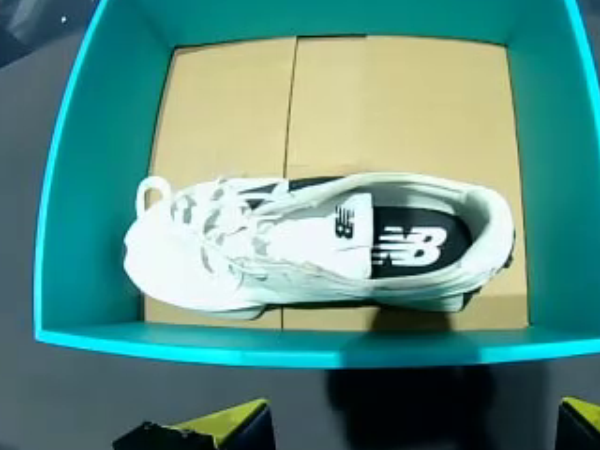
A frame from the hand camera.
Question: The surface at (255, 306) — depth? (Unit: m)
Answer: Looks like 0.274 m.

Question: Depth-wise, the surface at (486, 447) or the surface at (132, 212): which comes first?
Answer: The surface at (486, 447) is in front.

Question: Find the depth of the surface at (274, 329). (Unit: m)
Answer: Its depth is about 0.324 m.

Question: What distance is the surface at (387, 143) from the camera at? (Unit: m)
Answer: Somewhere near 0.340 m.

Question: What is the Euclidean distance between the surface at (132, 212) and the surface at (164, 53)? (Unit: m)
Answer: The distance is about 0.172 m.

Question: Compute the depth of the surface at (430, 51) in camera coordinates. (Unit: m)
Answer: 0.351 m.

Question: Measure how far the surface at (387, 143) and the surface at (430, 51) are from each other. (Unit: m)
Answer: 0.110 m or so.

